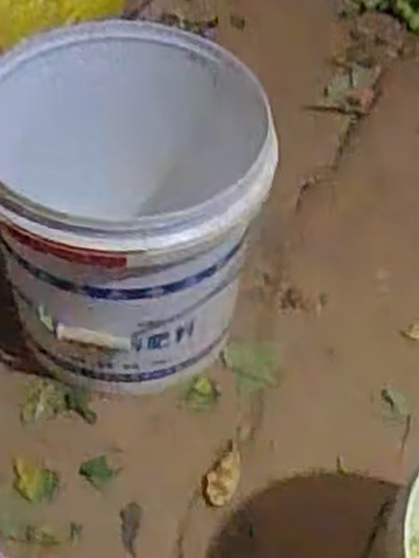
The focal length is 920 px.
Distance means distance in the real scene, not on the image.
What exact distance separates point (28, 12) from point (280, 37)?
494 mm

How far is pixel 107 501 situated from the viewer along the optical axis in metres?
0.83

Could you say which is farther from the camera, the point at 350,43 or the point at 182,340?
the point at 350,43

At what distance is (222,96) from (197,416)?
302mm

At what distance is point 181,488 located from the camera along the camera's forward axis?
84.3cm

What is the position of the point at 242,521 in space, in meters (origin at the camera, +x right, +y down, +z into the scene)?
(0.030, 0.224, 0.832)

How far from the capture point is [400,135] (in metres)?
1.23

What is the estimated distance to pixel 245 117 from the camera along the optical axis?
0.90 metres

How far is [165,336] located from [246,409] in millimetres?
129

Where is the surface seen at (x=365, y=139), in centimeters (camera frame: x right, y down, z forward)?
(20.1, -17.5, 122.7)

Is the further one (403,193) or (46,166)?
(403,193)

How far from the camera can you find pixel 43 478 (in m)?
0.84

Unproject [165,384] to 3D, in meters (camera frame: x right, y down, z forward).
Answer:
(-0.044, 0.105, 0.912)

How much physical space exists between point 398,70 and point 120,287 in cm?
63.0

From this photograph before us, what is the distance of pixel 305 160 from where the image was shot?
3.855 feet

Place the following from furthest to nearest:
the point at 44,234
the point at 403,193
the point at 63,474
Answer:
the point at 403,193, the point at 63,474, the point at 44,234

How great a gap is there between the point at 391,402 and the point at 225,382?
6.56 inches

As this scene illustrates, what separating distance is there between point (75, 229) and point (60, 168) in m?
0.21

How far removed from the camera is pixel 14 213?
2.412 feet

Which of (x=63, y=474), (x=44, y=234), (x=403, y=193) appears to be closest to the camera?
(x=44, y=234)

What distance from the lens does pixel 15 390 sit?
892mm

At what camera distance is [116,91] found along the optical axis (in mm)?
888

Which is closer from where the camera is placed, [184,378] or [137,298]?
[137,298]
